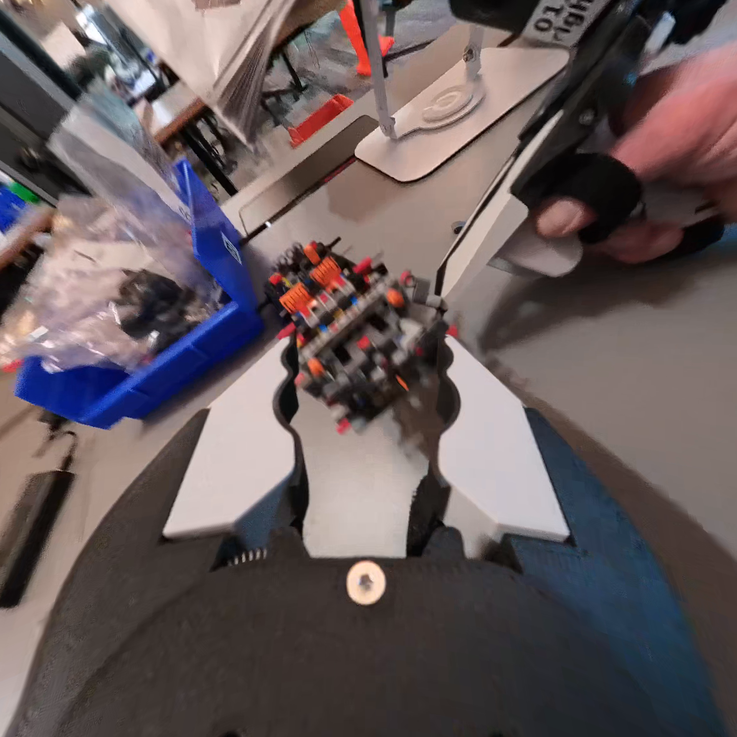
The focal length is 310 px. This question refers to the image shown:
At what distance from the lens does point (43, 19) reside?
3384 mm

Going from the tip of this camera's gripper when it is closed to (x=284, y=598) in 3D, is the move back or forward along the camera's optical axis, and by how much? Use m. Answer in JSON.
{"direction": "back", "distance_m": 0.104}

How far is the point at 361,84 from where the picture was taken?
8.452 ft

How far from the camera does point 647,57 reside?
0.13 m

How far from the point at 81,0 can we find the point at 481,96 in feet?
18.65

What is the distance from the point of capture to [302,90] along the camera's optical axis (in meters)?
3.15

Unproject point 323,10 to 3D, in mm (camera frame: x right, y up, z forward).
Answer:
(-36, 287, 248)

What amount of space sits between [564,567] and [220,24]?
388mm

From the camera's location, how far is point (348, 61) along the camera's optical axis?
2984 mm

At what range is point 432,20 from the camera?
2603 millimetres

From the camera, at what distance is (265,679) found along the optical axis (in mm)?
40

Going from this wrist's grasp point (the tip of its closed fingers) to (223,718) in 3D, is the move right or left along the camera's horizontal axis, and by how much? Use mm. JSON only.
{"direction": "left", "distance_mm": 18}

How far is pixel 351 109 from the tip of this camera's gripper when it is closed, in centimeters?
56.2

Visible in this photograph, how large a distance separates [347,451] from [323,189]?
377mm

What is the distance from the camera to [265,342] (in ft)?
1.07

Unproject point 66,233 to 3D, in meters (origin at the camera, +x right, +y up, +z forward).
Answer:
(-0.356, 0.159, 0.365)

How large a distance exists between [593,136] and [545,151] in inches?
1.77

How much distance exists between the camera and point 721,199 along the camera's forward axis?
16.0 centimetres

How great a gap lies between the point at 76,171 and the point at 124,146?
0.10 m

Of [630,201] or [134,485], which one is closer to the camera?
[134,485]

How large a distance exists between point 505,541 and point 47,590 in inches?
17.50

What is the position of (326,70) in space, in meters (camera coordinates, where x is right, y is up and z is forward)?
(-0.430, 3.025, 3.134)

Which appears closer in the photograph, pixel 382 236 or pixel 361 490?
pixel 361 490

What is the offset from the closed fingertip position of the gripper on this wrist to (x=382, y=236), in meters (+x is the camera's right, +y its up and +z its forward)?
(0.015, 0.125, 0.178)

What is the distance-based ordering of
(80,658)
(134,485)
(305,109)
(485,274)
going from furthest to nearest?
(305,109) > (485,274) > (134,485) > (80,658)

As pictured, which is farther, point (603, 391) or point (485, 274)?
point (485, 274)

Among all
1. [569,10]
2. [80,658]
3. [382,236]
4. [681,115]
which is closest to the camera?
[80,658]
